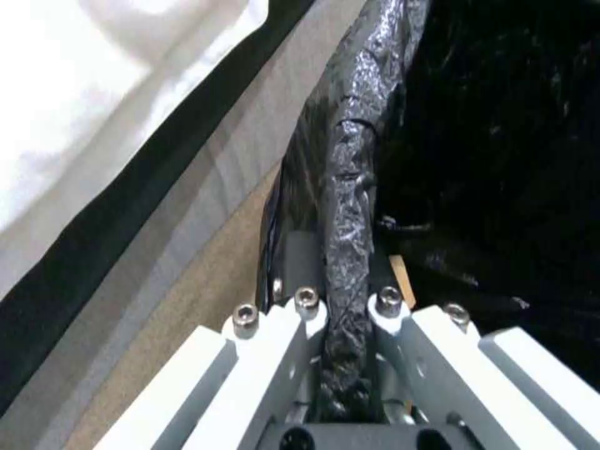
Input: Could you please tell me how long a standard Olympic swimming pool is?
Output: A standard Olympic swimming pool is 50 metres long.
Input: Point (204,62) — depth? (Unit: cm) Leave out the unit.
Output: 26.0
Input: Farther one, the white bed linen seen at (75,94) or point (465,237)?
Output: point (465,237)
Input: Tell me how far it is between point (234,30) and the white bed linen seen at (75,94). (Unit: cm) Leave out the unit.
Output: 14.9
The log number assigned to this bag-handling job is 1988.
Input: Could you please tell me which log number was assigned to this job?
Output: The log number assigned to this job is 1988.
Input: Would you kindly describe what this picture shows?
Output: A gripper with white and grey fingers is around the bunched edge of a shiny black plastic sheet or bag, with white fabric, a dark band and a brownish surface to the left.
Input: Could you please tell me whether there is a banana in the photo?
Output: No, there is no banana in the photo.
